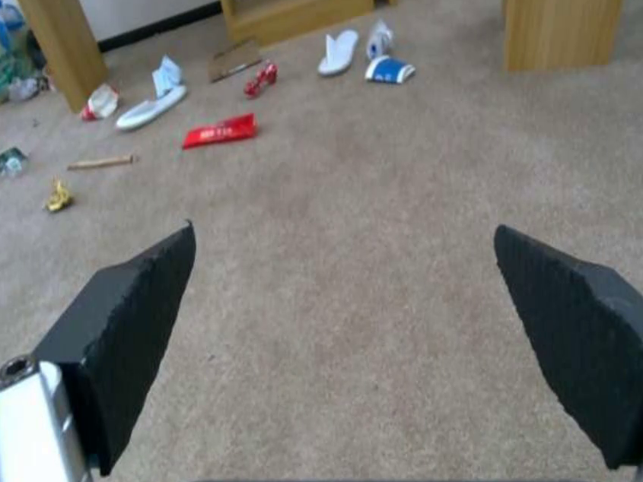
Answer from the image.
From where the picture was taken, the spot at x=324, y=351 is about 0.561 metres away.
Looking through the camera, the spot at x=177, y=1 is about 1.903 metres away.
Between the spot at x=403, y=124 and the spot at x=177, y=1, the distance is 1.562 metres.
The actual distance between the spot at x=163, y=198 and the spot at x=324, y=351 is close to 0.580 metres.
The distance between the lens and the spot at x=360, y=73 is 1.130 metres.
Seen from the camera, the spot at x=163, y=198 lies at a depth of 0.922 metres.
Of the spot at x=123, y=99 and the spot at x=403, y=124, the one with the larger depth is the spot at x=123, y=99.
